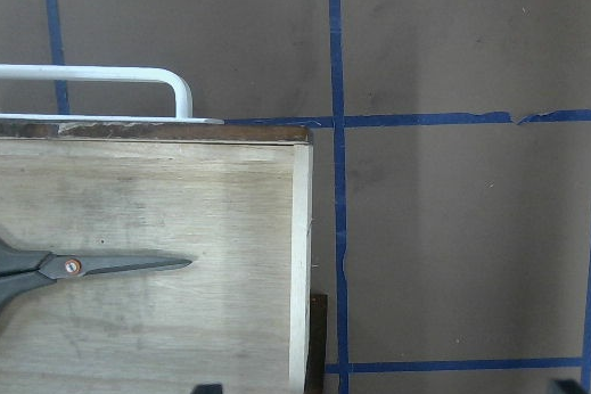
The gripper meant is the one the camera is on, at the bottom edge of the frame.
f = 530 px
Counting only the direction the gripper points, the scissors are ahead of the jaw tips by 18.7 cm.
The left/right gap between the gripper fingers and the scissors measures 23.4 cm left.
